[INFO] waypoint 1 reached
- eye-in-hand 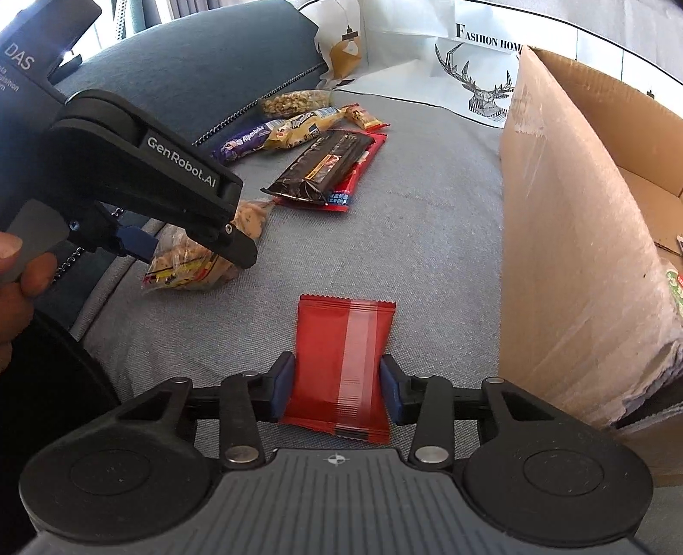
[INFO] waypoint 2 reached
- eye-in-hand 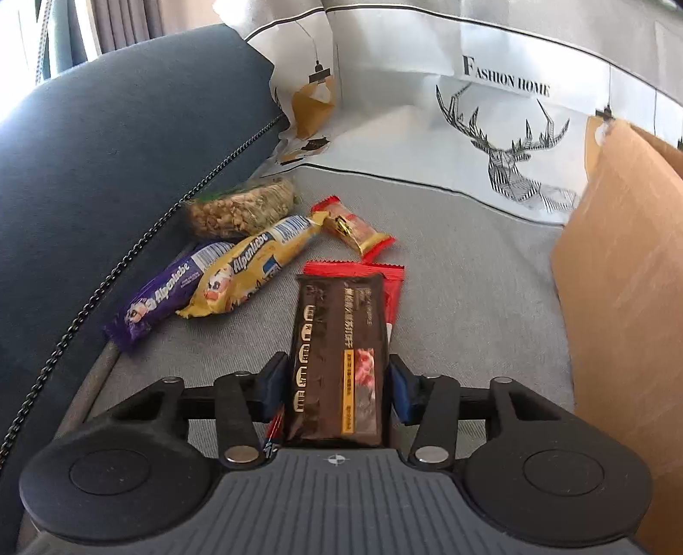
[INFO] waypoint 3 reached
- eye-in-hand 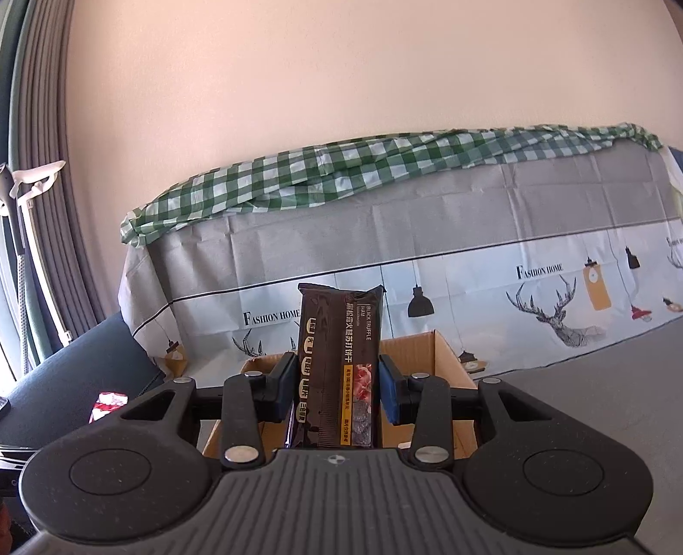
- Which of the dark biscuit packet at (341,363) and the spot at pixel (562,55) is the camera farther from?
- The spot at pixel (562,55)
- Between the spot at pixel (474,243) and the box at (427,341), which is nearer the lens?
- The box at (427,341)
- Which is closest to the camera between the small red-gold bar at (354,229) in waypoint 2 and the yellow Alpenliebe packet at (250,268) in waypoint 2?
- The yellow Alpenliebe packet
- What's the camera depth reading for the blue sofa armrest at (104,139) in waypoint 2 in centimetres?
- 14.5 cm
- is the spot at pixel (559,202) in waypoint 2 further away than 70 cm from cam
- No
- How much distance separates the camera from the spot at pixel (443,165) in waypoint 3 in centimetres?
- 66.3 cm
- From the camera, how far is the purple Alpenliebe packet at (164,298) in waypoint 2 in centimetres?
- 17.9 cm
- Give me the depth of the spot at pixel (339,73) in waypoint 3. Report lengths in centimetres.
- 76.3 cm
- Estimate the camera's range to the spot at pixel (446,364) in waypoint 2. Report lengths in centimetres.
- 16.9 cm
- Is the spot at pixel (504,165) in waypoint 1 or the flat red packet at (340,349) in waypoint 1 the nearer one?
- The flat red packet at (340,349) in waypoint 1
